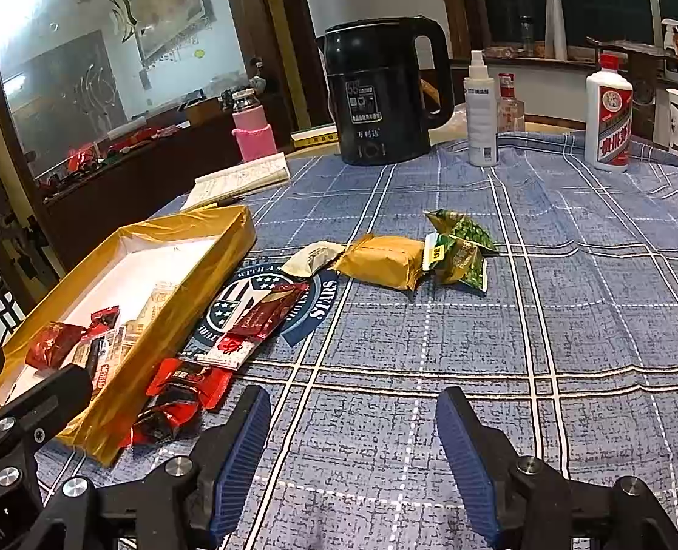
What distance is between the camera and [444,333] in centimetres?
25.1

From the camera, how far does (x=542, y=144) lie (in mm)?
511

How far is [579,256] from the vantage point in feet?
0.948

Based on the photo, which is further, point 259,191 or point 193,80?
point 193,80

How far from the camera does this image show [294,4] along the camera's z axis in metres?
1.556

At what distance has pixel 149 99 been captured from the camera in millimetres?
1381

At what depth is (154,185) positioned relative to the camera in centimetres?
135.0

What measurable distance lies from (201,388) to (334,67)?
511mm

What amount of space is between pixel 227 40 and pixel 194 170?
2.510ft

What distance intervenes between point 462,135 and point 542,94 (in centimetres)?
110.8

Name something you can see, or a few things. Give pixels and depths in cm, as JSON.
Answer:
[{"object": "box", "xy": [155, 355], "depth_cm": 25.4}, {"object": "red packets", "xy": [183, 389], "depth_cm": 23.0}]

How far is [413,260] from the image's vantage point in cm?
28.5

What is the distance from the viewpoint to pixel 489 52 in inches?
52.97

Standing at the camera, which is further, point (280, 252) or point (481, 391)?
point (280, 252)

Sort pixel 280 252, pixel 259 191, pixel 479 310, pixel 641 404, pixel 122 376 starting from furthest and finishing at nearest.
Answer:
pixel 259 191, pixel 280 252, pixel 479 310, pixel 122 376, pixel 641 404

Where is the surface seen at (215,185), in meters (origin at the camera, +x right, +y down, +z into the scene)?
(-0.229, -0.167, 0.654)

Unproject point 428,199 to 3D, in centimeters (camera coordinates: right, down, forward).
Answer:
(10.8, -9.2, 43.7)

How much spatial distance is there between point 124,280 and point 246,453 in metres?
0.414
